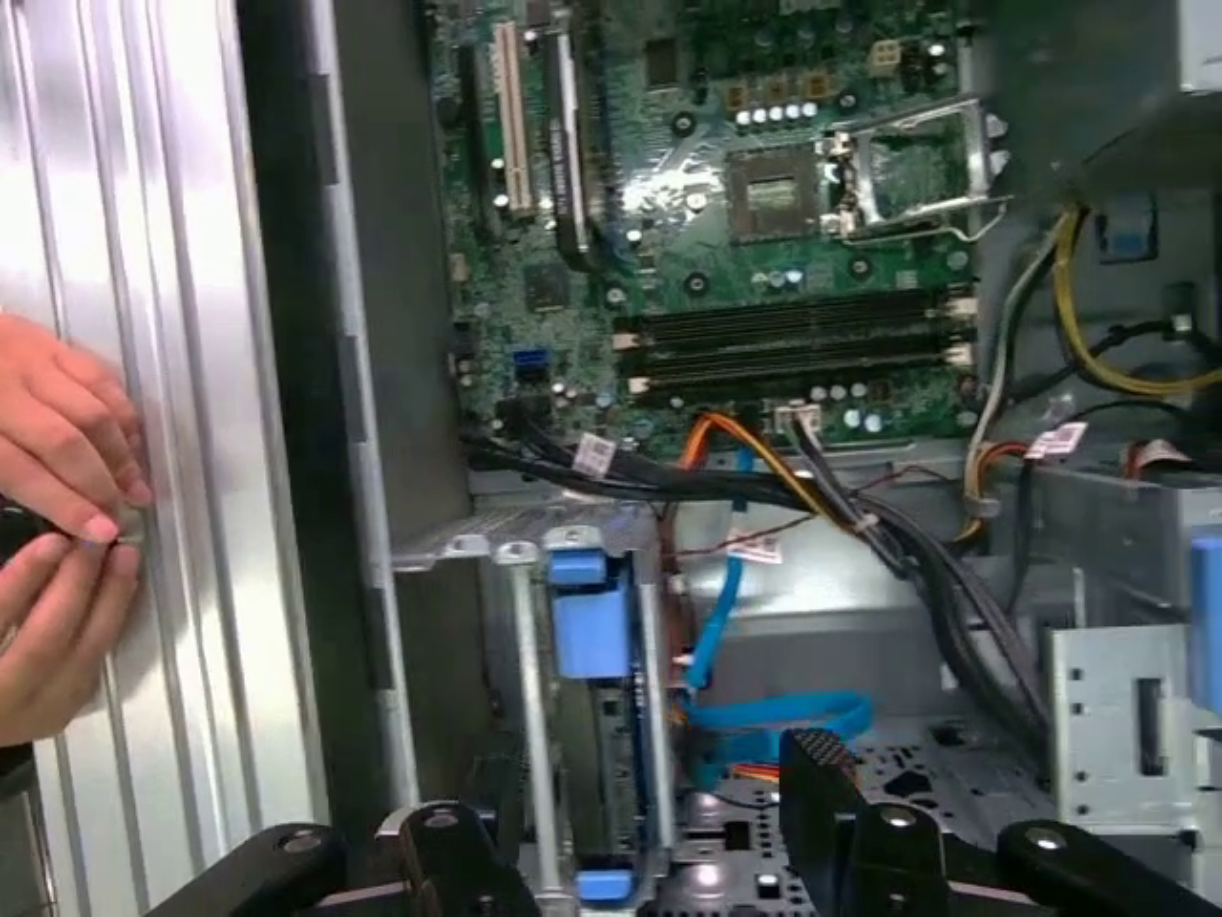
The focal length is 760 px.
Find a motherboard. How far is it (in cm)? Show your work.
Location: (707, 195)
Edges: (445, 229), (959, 229)
Size in pixels = 959 − 445 = 514 px
Actual size ≈ 23.7 cm
Distance = focal length × actual size / size in pixels = 760 × 23.7 / 514 = 35.0 cm
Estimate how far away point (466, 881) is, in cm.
9.2
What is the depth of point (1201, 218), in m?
0.336
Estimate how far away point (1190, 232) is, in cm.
33.7
